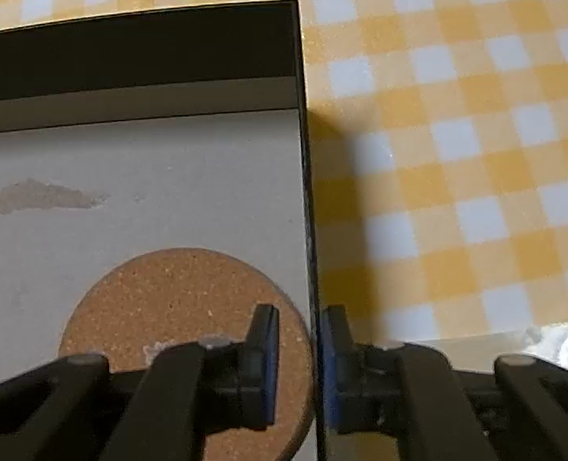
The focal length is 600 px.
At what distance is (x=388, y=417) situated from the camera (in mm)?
92

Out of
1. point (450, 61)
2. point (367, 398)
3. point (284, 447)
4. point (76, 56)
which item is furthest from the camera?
point (450, 61)

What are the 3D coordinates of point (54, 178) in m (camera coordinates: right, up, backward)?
(-0.102, 0.021, -0.250)

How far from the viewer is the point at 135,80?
9.16 inches

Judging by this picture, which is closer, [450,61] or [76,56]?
[76,56]

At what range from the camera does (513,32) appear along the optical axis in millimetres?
266

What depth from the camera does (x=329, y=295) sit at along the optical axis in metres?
0.229

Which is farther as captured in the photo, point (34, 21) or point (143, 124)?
point (34, 21)

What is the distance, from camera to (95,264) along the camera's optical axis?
9.29 inches

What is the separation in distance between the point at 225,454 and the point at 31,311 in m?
0.100

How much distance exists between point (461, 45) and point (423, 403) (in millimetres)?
227

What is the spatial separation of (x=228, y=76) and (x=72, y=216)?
0.089 m

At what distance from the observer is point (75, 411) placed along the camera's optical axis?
0.072m

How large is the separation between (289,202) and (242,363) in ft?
0.477

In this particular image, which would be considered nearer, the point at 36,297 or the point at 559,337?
the point at 559,337

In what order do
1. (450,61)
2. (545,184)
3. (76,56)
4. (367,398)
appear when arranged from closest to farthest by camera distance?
(367,398)
(76,56)
(545,184)
(450,61)

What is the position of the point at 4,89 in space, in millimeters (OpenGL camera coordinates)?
(-121, 58, -232)

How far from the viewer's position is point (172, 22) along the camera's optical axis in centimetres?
20.5

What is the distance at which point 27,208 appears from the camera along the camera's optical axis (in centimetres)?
24.7

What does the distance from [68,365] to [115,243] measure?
159 mm

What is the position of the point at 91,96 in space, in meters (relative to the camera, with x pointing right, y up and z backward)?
(-0.082, 0.055, -0.239)

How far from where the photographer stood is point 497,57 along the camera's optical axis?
10.30 inches

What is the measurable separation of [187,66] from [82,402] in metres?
0.176
